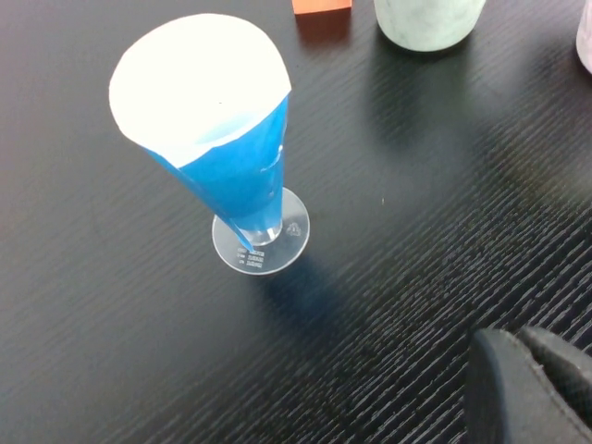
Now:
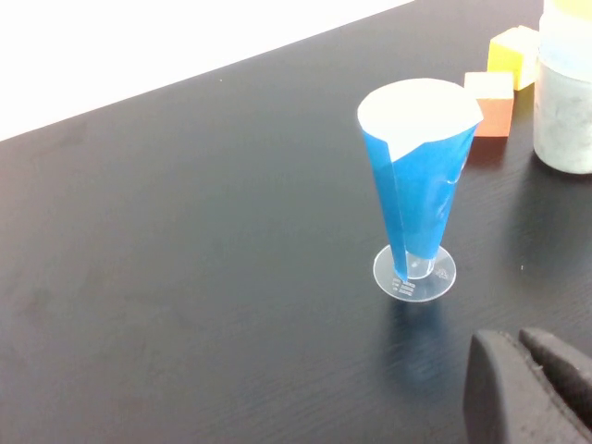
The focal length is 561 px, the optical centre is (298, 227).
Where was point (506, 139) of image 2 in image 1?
[349, 10]
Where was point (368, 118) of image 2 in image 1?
[126, 109]
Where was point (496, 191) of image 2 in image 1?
[344, 96]
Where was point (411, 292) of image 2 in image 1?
[260, 263]
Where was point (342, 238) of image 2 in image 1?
[169, 197]
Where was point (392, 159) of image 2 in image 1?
[177, 167]
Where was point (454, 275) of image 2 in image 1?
[308, 226]
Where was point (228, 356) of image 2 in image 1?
[52, 399]
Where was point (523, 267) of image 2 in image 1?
[383, 201]
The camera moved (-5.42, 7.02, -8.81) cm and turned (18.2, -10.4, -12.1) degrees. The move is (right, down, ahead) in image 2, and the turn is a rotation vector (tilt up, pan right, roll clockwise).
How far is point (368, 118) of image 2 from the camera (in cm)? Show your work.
Match in image 1: (126, 109)
Lens distortion: small
Corrected for the turn = (126, 109) rotated by (-18.2, 10.4, 12.1) degrees = (244, 268)
Shift in y = 268 - 118 = 150 px
Pixels from centre = 268 - 227 = 41 px
Depth = (focal length * move down - pixels from centre * move ahead) / shift = (561 * 7.02 - 41 * (-8.81)) / 150 = (3938.22 - (-361.21)) / 150 = 4299.43 / 150 = 28.7 cm
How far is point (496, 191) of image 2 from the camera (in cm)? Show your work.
Match in image 1: (344, 96)
Lens distortion: small
Corrected for the turn = (344, 96) rotated by (-18.2, 10.4, 12.1) degrees = (456, 298)
Shift in y = 298 - 191 = 107 px
Pixels from centre = 298 - 227 = 71 px
Depth = (focal length * move down - pixels from centre * move ahead) / shift = (561 * 7.02 - 71 * (-8.81)) / 107 = (3938.22 - (-625.51)) / 107 = 4563.73 / 107 = 42.7 cm
